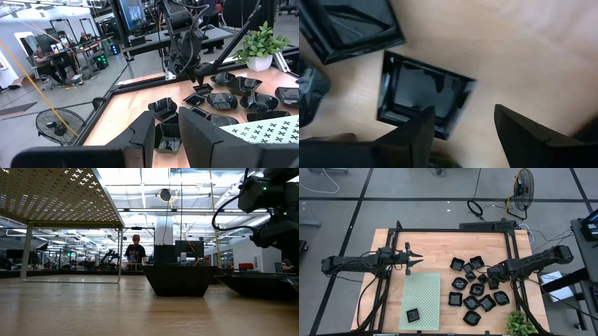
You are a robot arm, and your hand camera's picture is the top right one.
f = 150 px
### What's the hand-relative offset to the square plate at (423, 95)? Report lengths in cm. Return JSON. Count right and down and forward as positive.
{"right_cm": -3.2, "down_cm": -0.4, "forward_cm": 1.6}

